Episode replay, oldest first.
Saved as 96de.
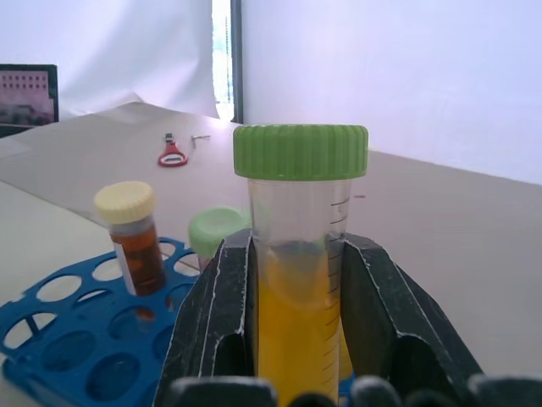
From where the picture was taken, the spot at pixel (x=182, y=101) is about 41.7 in away.
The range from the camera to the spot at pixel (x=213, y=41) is 37.2 in.
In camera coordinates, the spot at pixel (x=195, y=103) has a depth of 41.0 in.
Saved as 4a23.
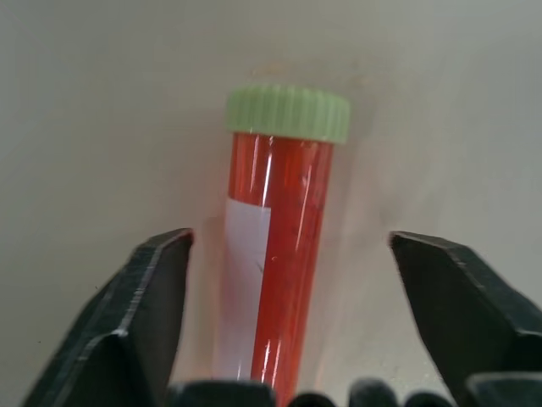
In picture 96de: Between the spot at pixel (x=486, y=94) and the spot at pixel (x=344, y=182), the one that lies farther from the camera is the spot at pixel (x=486, y=94).
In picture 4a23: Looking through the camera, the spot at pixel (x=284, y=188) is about 3.4 in away.
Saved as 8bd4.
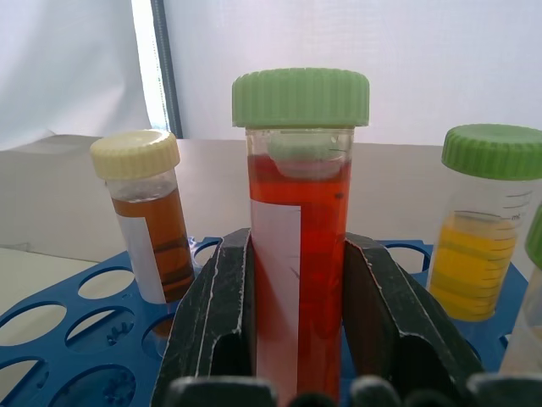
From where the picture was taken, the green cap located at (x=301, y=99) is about 2.6 in away.
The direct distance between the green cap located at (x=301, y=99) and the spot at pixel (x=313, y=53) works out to 30.9 in.
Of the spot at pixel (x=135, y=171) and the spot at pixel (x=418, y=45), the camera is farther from the spot at pixel (x=418, y=45).
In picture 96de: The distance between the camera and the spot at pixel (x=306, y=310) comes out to 3.4 in.
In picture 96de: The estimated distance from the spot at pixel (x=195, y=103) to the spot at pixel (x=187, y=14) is 9.7 in.
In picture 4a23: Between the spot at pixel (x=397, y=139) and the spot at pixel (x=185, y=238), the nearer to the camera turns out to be the spot at pixel (x=185, y=238).
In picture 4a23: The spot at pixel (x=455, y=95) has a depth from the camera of 4.6 in.
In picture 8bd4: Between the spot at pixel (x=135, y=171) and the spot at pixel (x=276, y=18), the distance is 30.2 in.
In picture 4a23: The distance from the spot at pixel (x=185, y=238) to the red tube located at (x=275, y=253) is 1.0 in.
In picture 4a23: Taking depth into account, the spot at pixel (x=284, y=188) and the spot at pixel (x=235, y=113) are 1.0 in apart.
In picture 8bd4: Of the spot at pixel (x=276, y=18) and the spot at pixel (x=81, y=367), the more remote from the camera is the spot at pixel (x=276, y=18).
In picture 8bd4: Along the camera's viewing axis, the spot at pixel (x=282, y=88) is 2.6 in out.
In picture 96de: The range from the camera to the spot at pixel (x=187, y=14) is 37.1 in.
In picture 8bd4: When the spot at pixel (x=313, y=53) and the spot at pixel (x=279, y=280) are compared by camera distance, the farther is the spot at pixel (x=313, y=53).
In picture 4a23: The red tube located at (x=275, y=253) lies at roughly 3.5 in from the camera.
